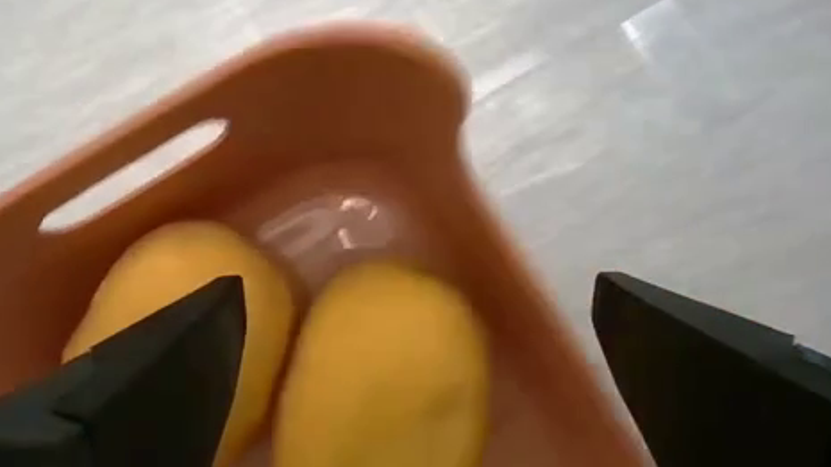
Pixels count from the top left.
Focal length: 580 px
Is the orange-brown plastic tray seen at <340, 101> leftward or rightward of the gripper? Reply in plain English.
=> In the photo, the orange-brown plastic tray seen at <340, 101> is found to the left of the gripper.
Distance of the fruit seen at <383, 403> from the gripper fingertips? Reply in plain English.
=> From the end effector fingertips to the fruit seen at <383, 403> it is 0.04 m.
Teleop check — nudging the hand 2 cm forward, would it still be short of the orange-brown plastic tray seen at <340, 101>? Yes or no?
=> yes
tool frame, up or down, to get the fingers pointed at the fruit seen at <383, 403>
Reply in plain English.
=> In gripper coordinates, pointing straight at the fruit seen at <383, 403> requires the gripper to move down.
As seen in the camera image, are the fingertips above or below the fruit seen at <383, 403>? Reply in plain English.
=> The fingertips appear above the fruit seen at <383, 403> in the camera image.
